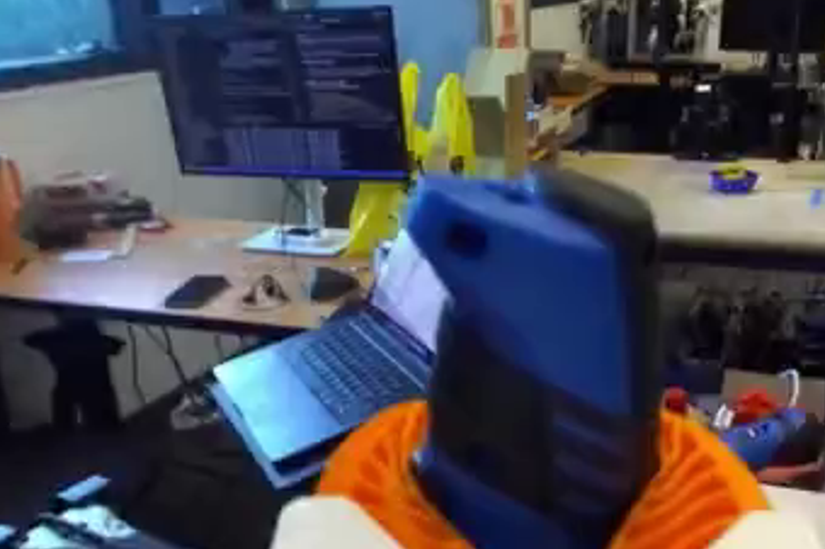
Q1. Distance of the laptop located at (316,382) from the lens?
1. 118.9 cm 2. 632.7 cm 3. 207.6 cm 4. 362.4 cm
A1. 1. 118.9 cm

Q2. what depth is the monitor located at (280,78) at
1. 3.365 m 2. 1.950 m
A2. 2. 1.950 m

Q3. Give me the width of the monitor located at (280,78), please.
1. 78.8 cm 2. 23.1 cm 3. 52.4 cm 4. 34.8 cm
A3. 4. 34.8 cm

